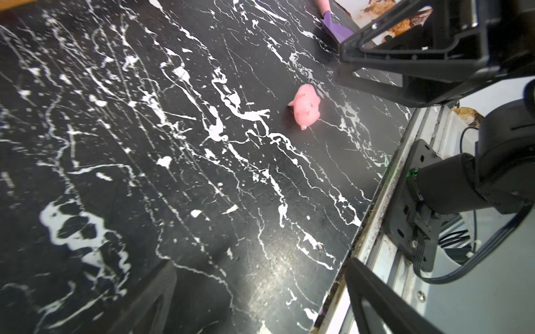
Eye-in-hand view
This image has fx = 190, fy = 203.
What's the minimum gripper opening that fits around the pink pig at (305, 103)? Give it in millimetres. Tell me briefly. Answer: Close to 36 millimeters.
Determine whether the pink pig at (305, 103) or the purple scoop is closer to the camera. Answer in a sentence. Answer: The pink pig is the nearer one.
